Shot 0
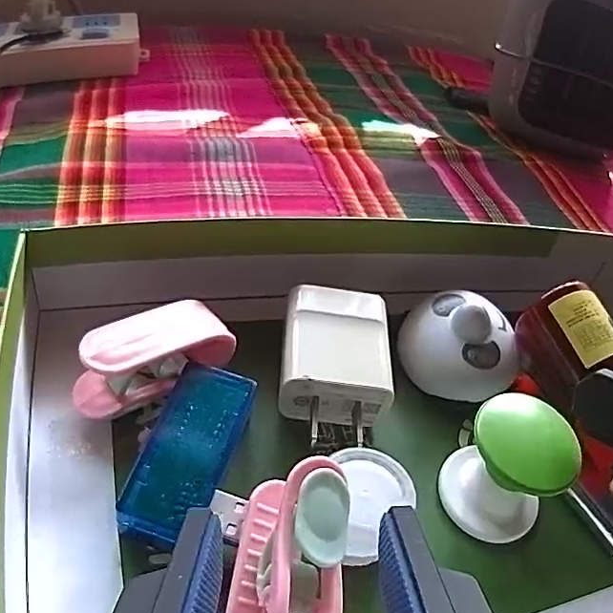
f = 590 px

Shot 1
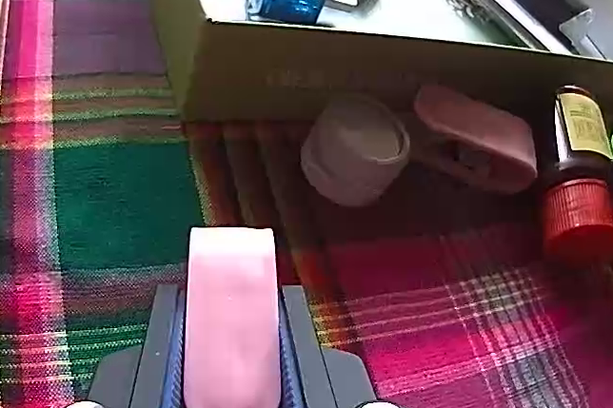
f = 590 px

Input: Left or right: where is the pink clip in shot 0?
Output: Left.
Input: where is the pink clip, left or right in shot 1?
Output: Right.
